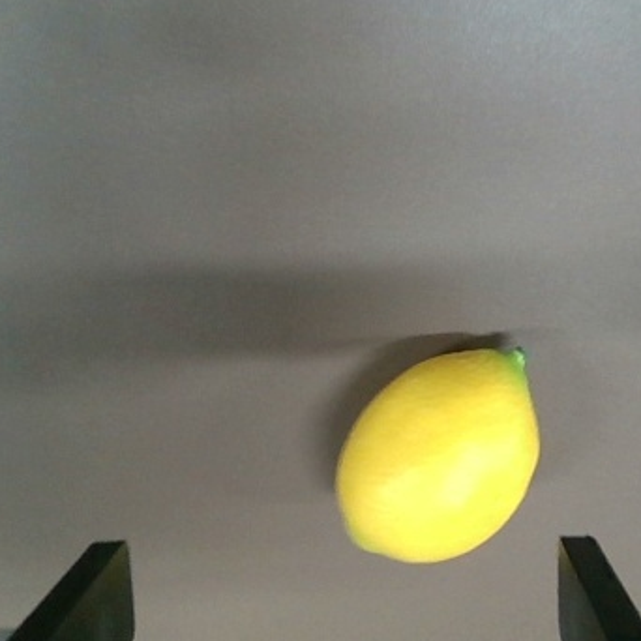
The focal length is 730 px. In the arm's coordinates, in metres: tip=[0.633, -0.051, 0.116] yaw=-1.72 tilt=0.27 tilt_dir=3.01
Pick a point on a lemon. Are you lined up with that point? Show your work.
Lemon: pixel (441, 450)
Where the gripper would land: (359, 342)
Offset right in the image: about 0.026 m
Offset up in the image: about -0.012 m
Image right, in the arm's axes = (cos(yaw), sin(yaw)) = (cos(-1.72), sin(-1.72)) = (-0.149, -0.989)
Image up, in the arm's axes = (-sin(yaw), cos(yaw)) = (0.989, -0.149)
Move = offset right * image right + offset up * image up = 0.026 * (-0.149, -0.989) + (-0.012) * (0.989, -0.149) = (-0.016, -0.024) m
Goal = tip + move = (0.633, -0.051) + (-0.016, -0.024) = (0.617, -0.075) m
Length of the move = sqrt((-0.016)^2 + (-0.024)^2) = 0.029 m
Lined up (within 0.02 m)? 0.029 >= 0.02, so no
